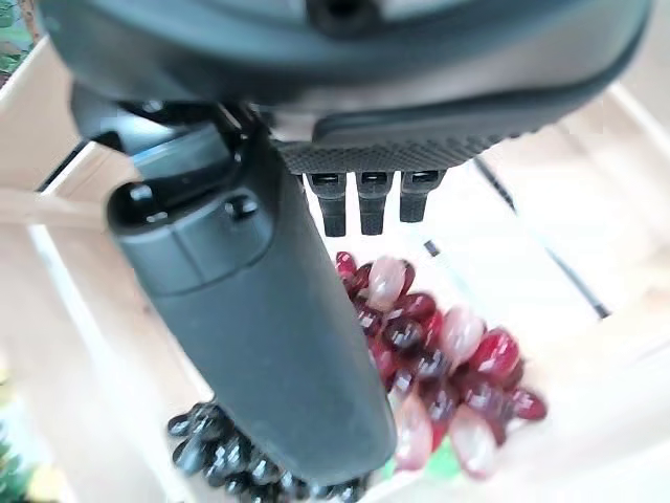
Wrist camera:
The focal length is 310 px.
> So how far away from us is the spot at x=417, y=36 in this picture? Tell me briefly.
Close to 3.8 centimeters.
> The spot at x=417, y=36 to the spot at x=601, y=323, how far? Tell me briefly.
Approximately 23.0 centimeters.
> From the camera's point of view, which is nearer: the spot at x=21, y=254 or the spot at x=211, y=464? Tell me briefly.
Pretty sure it's the spot at x=211, y=464.
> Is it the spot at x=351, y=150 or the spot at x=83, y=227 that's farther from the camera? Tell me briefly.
That's the spot at x=83, y=227.
